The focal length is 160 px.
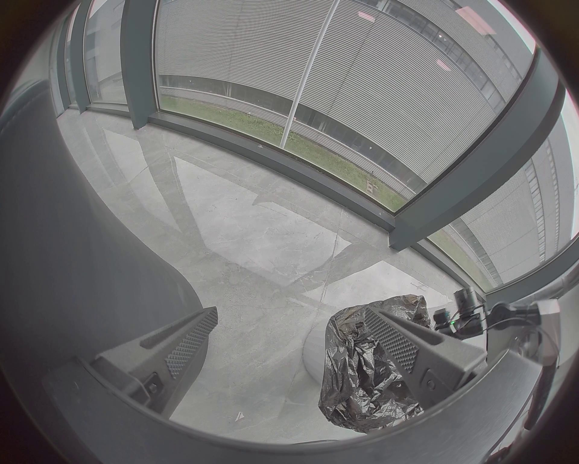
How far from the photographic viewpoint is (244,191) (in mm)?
534

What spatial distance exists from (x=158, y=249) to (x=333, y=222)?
0.593 meters

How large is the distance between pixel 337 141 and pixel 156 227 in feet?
2.231

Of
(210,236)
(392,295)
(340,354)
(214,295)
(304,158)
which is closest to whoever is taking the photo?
(340,354)

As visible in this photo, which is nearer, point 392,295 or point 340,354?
point 340,354

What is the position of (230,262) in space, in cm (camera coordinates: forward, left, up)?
(40.9, 16.0, -8.2)

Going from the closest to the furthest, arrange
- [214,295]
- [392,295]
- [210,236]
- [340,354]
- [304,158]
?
[340,354], [214,295], [210,236], [392,295], [304,158]

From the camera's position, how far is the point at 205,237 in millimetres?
420

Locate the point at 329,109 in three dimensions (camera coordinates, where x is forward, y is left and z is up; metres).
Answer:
(0.440, -0.137, 0.420)

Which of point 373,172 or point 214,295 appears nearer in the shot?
point 214,295

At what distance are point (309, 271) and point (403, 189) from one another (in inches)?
20.74

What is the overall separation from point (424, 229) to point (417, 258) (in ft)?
0.876

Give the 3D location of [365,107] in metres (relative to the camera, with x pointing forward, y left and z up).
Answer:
(0.390, -0.246, 0.407)

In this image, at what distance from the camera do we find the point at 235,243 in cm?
43.9

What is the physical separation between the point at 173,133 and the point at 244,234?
26.63 inches

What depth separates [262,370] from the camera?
30.2 centimetres

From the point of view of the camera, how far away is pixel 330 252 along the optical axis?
20.50 inches

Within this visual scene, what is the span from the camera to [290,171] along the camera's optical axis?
61.3 cm

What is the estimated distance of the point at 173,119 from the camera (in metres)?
0.569

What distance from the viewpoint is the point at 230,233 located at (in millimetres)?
448

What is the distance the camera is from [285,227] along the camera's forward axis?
0.514 meters

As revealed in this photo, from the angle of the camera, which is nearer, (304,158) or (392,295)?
(392,295)

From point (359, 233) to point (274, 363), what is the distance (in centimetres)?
53.6
